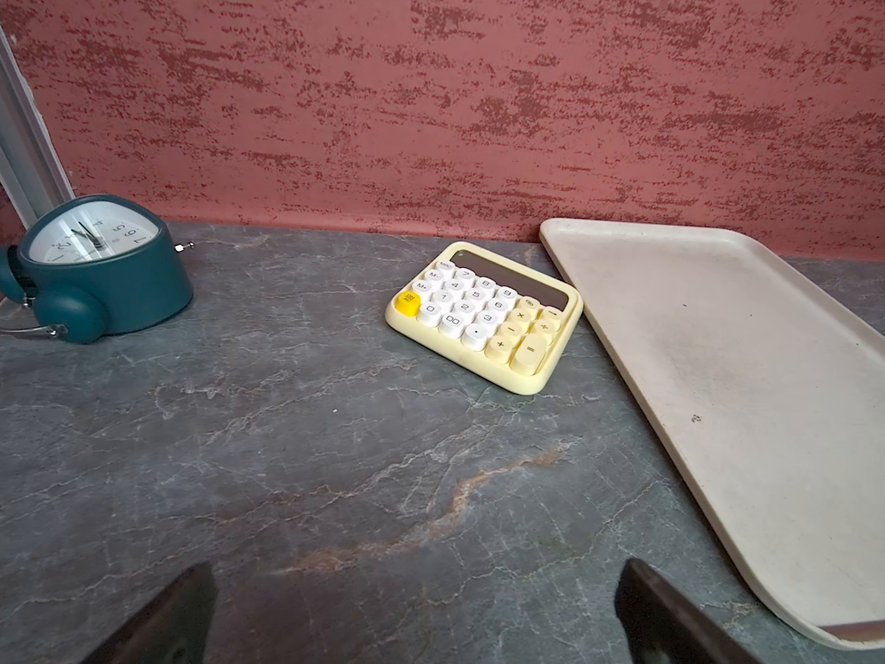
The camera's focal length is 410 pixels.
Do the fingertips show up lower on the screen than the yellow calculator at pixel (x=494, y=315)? Yes.
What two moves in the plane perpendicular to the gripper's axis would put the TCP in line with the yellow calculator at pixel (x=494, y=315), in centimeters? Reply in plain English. Aligning the claw with the yellow calculator at pixel (x=494, y=315) in the gripper's frame takes 6.1 centimeters to the right and 2.5 centimeters down.
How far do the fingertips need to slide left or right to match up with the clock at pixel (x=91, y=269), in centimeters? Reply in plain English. The lateral move that lines the hand up with the clock at pixel (x=91, y=269) is 19.0 centimeters to the left.
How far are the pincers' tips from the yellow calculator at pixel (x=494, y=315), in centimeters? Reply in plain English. The gap from the gripper tips to the yellow calculator at pixel (x=494, y=315) is around 22.8 centimeters.
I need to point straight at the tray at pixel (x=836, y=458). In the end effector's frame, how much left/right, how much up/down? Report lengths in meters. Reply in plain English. In the gripper's frame, pointing the fingers straight at the tray at pixel (x=836, y=458) calls for a shift of 0.283 meters to the right and 0.094 meters down.
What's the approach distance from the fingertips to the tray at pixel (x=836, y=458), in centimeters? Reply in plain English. Moving straight along its axis, the tool tip reaches the level of the tray at pixel (x=836, y=458) after 14.8 centimeters.
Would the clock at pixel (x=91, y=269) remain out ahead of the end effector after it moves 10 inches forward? No.
